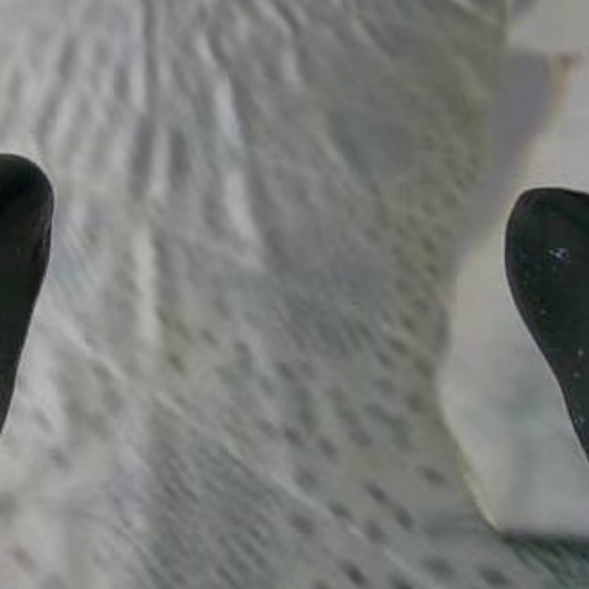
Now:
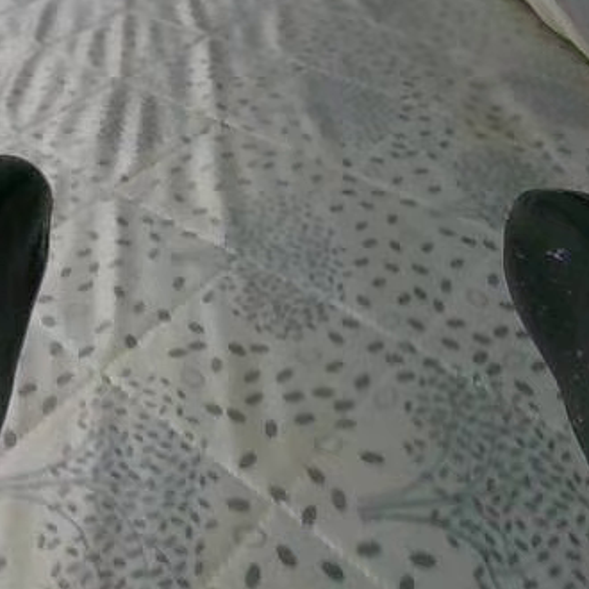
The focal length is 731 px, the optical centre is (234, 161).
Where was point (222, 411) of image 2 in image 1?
[275, 429]
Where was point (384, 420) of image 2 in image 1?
[439, 437]
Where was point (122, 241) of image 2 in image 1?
[158, 264]
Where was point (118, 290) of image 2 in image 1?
[159, 312]
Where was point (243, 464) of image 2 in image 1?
[299, 480]
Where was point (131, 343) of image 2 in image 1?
[176, 363]
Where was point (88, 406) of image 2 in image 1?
[136, 424]
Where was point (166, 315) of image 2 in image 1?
[210, 335]
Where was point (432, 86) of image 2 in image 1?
[452, 120]
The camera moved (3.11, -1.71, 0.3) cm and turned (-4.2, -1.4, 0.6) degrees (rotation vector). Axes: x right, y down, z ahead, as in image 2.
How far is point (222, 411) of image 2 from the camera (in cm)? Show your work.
Same point in image 1: (275, 429)
Lens distortion: small
With the camera's turn undone = (275, 429) rotated by (4.2, 1.4, -0.6) degrees = (294, 370)
Shift in x = 294 - 222 = 72 px
Pixels from centre = 294 - 234 = 60 px
Depth = (focal length * move right - pixels from centre * move ahead) / shift = (731 * 3.11 - 60 * 0.3) / 72 = (2273.41 - 18) / 72 = 2255.41 / 72 = 31.3 cm
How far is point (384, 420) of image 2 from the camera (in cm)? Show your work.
Same point in image 1: (439, 437)
Lens distortion: small
With the camera's turn undone = (439, 437) rotated by (4.2, 1.4, -0.6) degrees = (456, 377)
Shift in x = 456 - 384 = 72 px
Pixels from centre = 456 - 234 = 222 px
Depth = (focal length * move right - pixels from centre * move ahead) / shift = (731 * 3.11 - 222 * 0.3) / 72 = (2273.41 - 66.6) / 72 = 2206.81 / 72 = 30.7 cm
